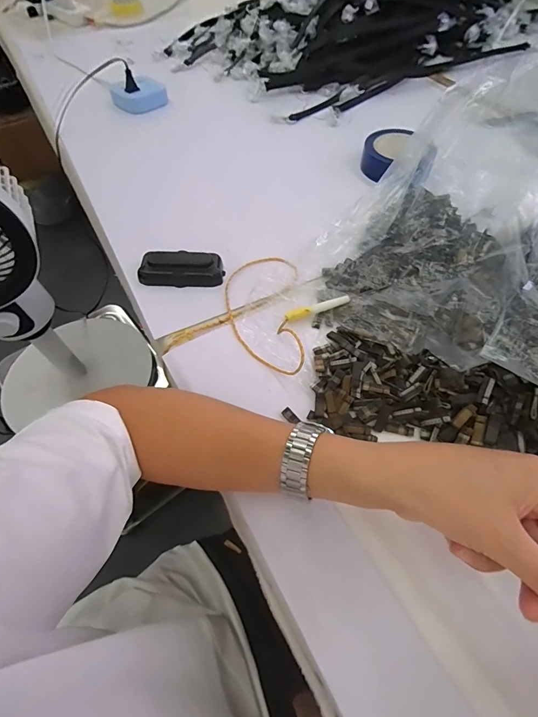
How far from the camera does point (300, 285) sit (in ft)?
1.600

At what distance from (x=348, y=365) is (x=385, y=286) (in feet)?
0.408

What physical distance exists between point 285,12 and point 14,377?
3.185 feet

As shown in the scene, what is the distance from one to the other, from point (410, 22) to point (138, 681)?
1.205 m

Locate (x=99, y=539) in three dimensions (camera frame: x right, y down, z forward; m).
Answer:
(-0.122, 0.130, 0.267)

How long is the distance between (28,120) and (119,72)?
0.840 meters

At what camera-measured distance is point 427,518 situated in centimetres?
24.0

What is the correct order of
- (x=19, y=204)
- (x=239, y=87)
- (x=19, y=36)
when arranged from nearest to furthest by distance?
(x=19, y=204), (x=239, y=87), (x=19, y=36)

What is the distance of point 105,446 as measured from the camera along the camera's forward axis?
276 millimetres

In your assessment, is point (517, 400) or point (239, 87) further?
point (239, 87)

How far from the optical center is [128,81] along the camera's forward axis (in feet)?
2.315

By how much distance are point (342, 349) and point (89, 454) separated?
10.73 inches

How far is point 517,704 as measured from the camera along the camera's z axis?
0.881 feet

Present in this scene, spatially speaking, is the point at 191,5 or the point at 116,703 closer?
the point at 116,703

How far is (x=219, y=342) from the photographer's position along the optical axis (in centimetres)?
42.7

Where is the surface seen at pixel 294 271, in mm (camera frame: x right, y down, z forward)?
(35, -118, 494)

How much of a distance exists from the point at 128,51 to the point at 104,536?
1.136 meters

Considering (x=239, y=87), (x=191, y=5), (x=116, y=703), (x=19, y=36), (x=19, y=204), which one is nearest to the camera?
(x=116, y=703)

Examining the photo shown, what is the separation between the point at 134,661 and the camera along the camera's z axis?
0.242 m

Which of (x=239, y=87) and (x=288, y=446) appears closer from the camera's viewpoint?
(x=288, y=446)

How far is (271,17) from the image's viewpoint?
2.682 feet

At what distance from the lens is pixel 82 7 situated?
102.6 cm

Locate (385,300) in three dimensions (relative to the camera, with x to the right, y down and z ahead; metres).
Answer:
(0.144, -0.071, 0.448)
